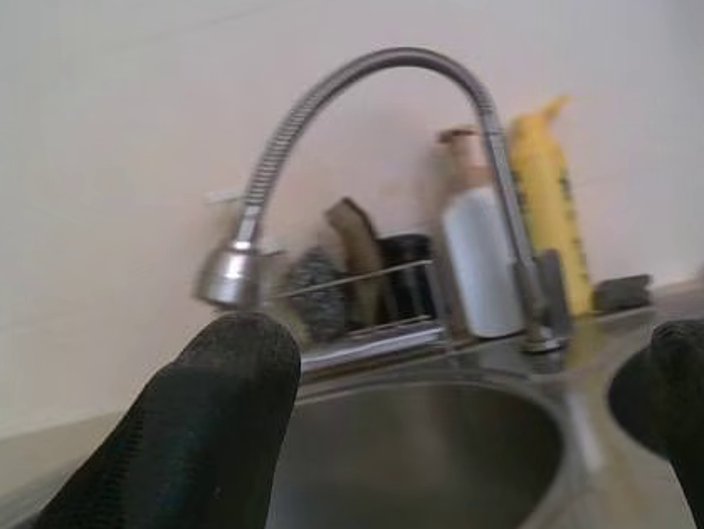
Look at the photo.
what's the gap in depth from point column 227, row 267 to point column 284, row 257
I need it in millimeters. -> 230
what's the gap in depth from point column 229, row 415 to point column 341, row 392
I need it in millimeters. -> 512
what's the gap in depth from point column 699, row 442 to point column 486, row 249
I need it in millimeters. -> 497
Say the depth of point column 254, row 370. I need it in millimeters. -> 82
